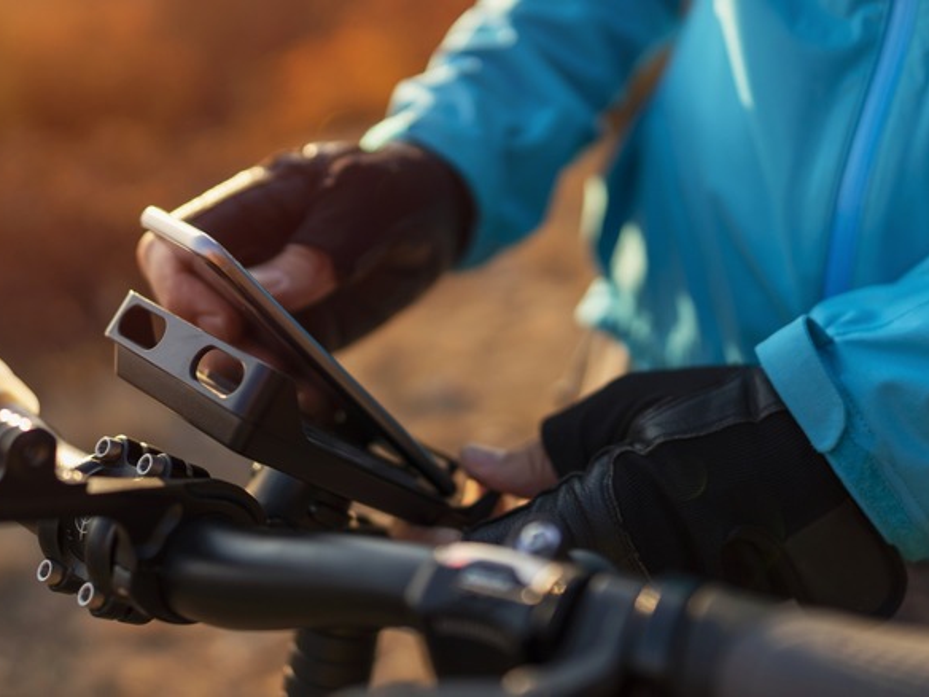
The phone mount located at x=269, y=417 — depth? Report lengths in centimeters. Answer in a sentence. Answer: The camera is separated from the phone mount located at x=269, y=417 by 63.7 cm.
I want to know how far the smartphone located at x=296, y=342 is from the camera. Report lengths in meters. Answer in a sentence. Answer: The smartphone located at x=296, y=342 appears at a camera distance of 0.665 m.
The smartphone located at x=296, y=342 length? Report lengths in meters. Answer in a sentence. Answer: From one end to the other, the smartphone located at x=296, y=342 is roughly 0.142 m.
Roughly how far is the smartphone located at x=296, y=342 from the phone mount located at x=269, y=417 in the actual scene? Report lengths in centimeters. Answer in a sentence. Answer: The straight-line distance between the smartphone located at x=296, y=342 and the phone mount located at x=269, y=417 is 3.8 cm.
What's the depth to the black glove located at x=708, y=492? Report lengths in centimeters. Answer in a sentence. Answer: From the viewpoint of this photo, the black glove located at x=708, y=492 is 65.0 cm away.
